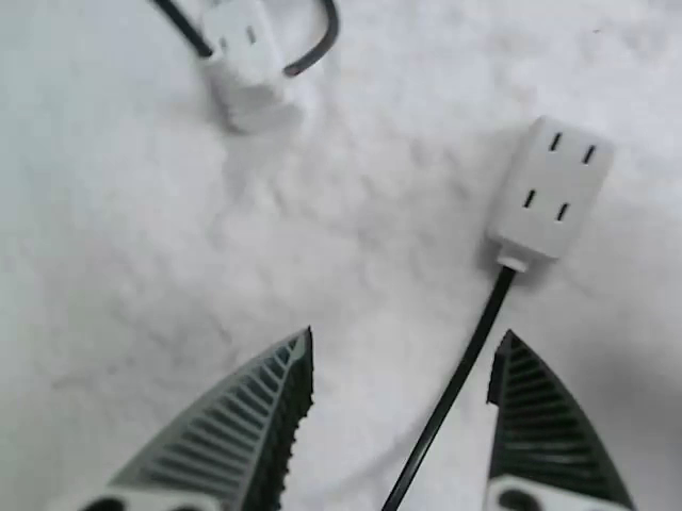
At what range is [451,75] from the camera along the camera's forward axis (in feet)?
0.643

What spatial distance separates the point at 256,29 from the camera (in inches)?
7.35

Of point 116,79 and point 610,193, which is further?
point 116,79

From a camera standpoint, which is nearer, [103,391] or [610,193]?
[610,193]

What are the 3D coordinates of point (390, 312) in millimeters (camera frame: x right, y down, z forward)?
(21, 24, 201)

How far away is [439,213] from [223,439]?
0.135 m

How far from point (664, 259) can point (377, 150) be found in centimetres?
11.8

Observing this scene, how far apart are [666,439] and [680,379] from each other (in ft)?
0.076

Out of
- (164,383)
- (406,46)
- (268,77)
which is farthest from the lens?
(164,383)

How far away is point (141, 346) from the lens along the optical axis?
221 mm

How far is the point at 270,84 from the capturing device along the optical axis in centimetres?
17.9

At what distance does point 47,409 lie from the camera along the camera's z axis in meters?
0.230

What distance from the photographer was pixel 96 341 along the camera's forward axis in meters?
0.225

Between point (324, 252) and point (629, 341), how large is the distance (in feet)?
0.406

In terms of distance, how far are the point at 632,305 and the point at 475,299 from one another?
0.058m

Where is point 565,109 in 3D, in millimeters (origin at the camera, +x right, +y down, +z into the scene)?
(87, -57, 188)

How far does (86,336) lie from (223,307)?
2.72 inches

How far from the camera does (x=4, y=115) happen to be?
0.763ft

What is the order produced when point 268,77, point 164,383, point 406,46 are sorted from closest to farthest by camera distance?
point 268,77, point 406,46, point 164,383

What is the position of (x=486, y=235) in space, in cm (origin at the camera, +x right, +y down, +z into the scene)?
(5.8, -0.8, 19.4)

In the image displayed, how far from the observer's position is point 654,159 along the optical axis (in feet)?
0.600

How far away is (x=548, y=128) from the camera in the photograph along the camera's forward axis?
0.577 ft
